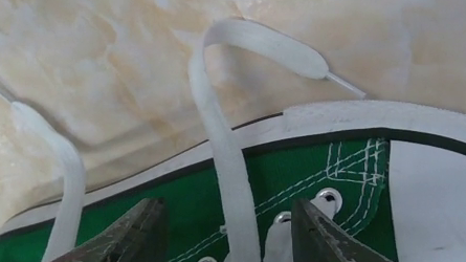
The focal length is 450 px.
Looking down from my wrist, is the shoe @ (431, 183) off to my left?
No.
